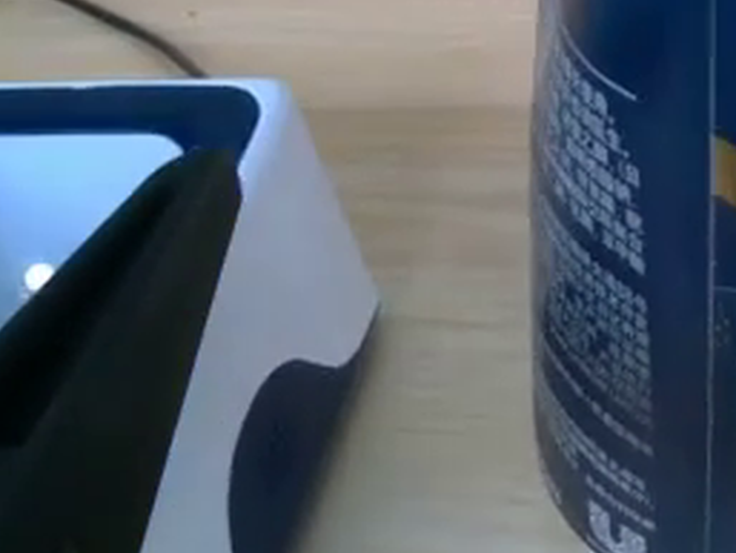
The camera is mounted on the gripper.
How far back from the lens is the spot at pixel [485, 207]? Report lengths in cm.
23.9 centimeters

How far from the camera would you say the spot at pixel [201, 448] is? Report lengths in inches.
6.0 inches

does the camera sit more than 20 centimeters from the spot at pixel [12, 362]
nope

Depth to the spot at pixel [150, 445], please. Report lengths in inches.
3.9 inches

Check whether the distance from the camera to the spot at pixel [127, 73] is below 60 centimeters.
yep

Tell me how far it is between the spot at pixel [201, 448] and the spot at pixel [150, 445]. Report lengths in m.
0.055 meters

